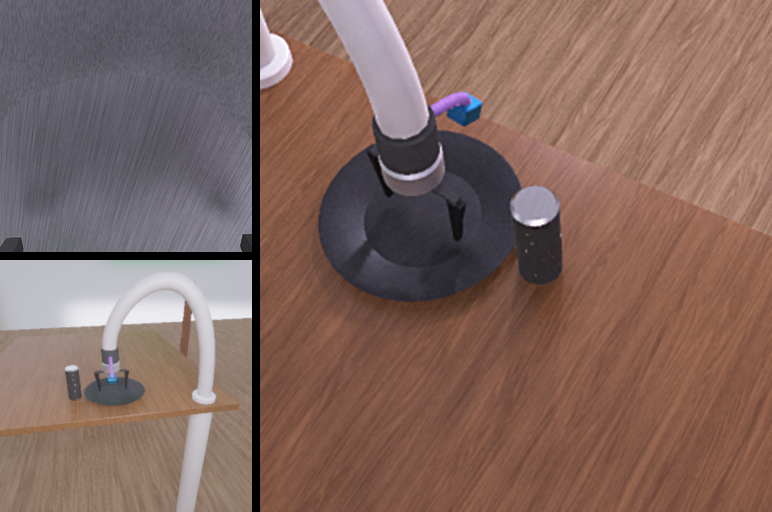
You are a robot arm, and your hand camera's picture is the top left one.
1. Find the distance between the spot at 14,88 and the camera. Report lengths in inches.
3.8 in
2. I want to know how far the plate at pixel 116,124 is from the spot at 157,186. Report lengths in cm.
3.7 cm
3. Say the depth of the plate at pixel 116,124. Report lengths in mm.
105 mm
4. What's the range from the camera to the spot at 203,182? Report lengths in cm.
11.7 cm
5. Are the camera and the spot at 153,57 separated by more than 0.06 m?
Yes
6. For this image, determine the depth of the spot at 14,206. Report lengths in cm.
12.3 cm
